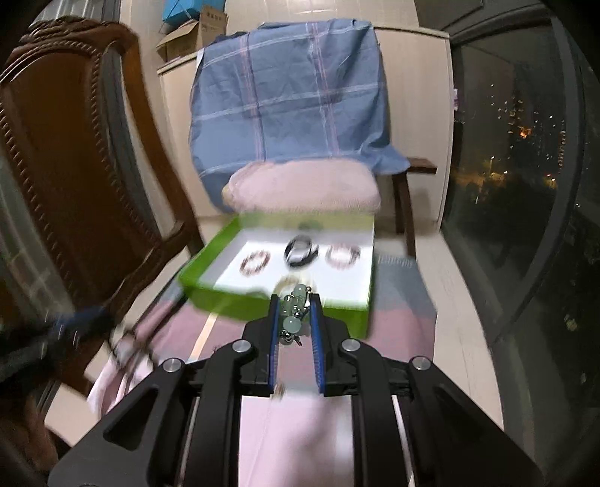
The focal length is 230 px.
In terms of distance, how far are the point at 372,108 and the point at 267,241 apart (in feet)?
2.555

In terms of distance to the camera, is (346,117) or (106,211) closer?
(106,211)

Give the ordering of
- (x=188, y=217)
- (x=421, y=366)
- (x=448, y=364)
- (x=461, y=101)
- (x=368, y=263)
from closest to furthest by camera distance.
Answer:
(x=421, y=366), (x=368, y=263), (x=188, y=217), (x=448, y=364), (x=461, y=101)

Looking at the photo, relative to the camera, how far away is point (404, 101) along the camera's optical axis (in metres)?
0.815

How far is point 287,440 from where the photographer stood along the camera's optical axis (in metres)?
0.171

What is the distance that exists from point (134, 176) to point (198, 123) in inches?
19.91

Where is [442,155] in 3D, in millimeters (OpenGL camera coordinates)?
(717, 432, -909)

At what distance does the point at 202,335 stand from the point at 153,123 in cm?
37.9

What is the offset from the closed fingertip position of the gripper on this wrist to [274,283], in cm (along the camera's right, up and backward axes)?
(-3.8, -3.0, -24.9)

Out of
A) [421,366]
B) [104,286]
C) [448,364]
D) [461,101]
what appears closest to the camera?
[421,366]

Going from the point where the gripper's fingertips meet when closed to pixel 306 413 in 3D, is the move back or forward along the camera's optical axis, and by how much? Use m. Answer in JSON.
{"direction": "forward", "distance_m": 0.067}

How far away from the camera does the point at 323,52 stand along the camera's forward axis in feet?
2.425

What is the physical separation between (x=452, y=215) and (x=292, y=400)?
3.884ft

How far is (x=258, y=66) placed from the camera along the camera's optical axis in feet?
2.664

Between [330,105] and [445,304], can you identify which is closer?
[445,304]

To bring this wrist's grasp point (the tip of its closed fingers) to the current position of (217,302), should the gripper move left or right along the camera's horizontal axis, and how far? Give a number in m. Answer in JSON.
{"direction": "left", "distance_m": 0.111}

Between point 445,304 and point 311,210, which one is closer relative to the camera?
point 311,210

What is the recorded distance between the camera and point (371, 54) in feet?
2.314

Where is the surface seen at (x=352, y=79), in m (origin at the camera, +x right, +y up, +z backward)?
(0.241, 0.710, -0.794)

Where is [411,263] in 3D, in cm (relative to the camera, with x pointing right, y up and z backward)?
(20.7, -3.7, -38.0)

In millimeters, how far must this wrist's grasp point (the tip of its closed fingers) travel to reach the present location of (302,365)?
163

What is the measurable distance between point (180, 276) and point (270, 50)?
3.364ft

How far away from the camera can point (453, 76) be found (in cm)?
66.2

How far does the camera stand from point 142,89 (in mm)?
283

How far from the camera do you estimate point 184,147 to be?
1.167m

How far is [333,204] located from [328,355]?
391 mm

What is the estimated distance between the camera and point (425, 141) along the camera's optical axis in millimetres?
894
